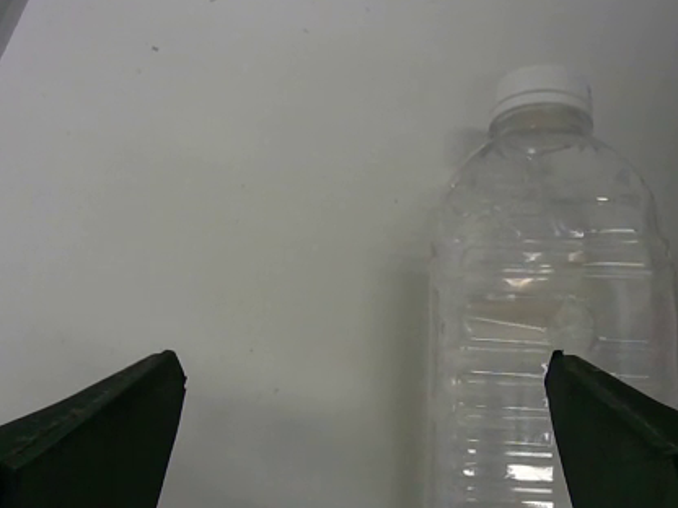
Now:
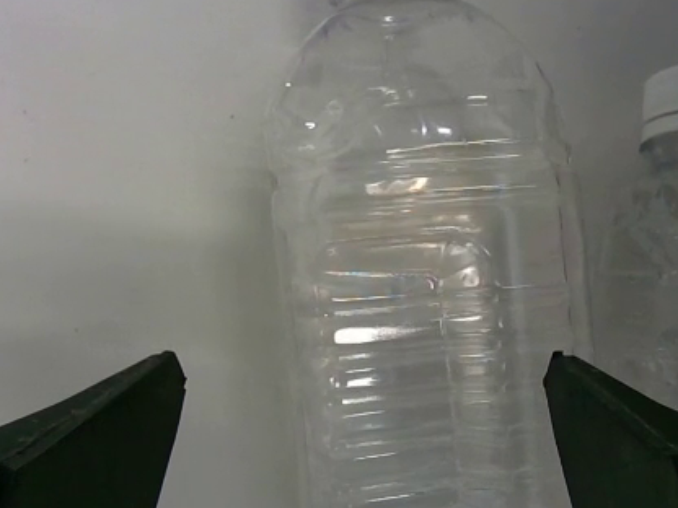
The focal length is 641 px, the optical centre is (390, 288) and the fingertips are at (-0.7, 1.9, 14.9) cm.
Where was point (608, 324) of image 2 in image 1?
out of view
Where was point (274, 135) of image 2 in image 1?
[438, 220]
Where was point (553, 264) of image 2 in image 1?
[650, 325]
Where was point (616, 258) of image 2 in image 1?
out of view
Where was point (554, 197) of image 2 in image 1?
[653, 274]
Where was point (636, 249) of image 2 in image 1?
out of view
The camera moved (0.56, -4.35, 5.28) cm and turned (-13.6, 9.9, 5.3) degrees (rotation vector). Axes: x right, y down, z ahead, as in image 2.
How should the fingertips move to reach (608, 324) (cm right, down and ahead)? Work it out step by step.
Same point in image 1: out of view, so can't triangulate
Depth ≈ 21.6 cm
Right of the camera = (x - centre x) * depth / focal length = (608 - 390) * 21.6 / 641 = 7.3 cm
Down from the camera = (y - centre y) * depth / focal length = (324 - 288) * 21.6 / 641 = 1.2 cm
Offset = (right, down, depth) - fingertips = (7.3, 1.2, 21.6) - (-0.7, 1.9, 14.9) = (8.0, -0.7, 6.7) cm
If I closed now, would that point be between the fingertips? no
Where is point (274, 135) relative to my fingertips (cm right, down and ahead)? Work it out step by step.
Same point in image 1: (438, 220)
Lens distortion: small
With the camera's turn undone = (438, 220) rotated by (13.6, -9.9, -5.3) degrees = (312, 59)
Shift in y = 59 - 135 = -76 px
Pixels from centre = 59 - 288 = -229 px
Depth = (focal length * move down - pixels from centre * move ahead) / shift = (641 * (-4.35) - (-229) * 5.28) / (-76) = (-2788.35 - (-1209.12)) / (-76) = -1579.23 / (-76) = 20.8 cm
Right of the camera = (x - centre x) * depth / focal length = (274 - 390) * 20.8 / 641 = -3.8 cm
Down from the camera = (y - centre y) * depth / focal length = (135 - 288) * 20.8 / 641 = -5.0 cm
Offset = (right, down, depth) - fingertips = (-3.8, -5.0, 20.8) - (-0.7, 1.9, 14.9) = (-3.1, -6.9, 5.9) cm
If I closed now, would that point be between the fingertips? no
